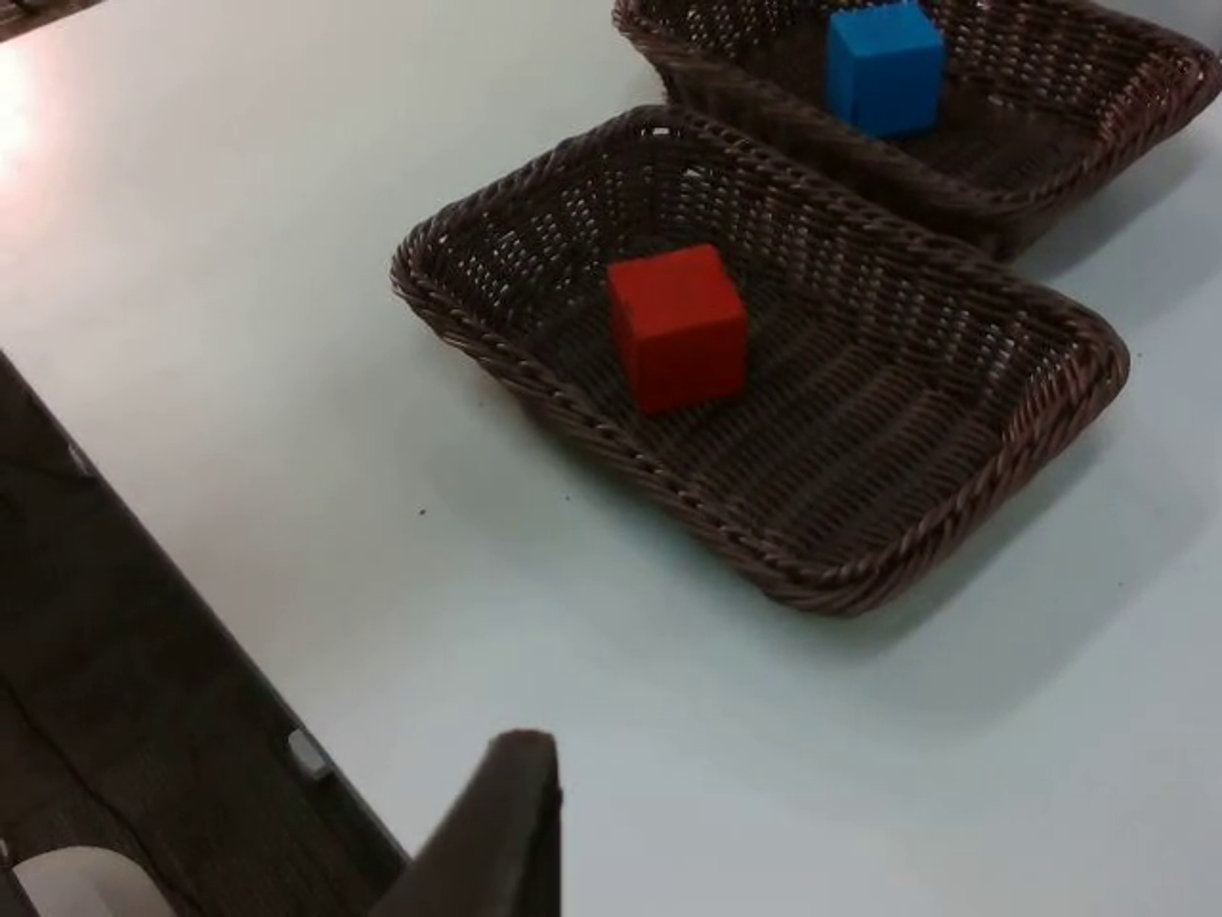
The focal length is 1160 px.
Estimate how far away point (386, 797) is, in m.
0.429
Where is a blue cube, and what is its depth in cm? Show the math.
Position in the image: (884, 48)
Edge pixels: (827, 69), (942, 69)
Size in pixels = 942 − 827 = 115 px
True size ≈ 6.2 cm
Depth = focal length × true size ÷ size in pixels = 1160 × 6.2 ÷ 115 = 62.5 cm
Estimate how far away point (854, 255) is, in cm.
54.5
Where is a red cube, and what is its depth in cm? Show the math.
Position in the image: (676, 306)
Edge pixels: (665, 254), (696, 402)
Size in pixels = √((696 − 665)² + (402 − 254)²) = 151 px
True size ≈ 6.7 cm
Depth = focal length × true size ÷ size in pixels = 1160 × 6.7 ÷ 151 = 51.5 cm
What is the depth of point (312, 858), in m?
1.216
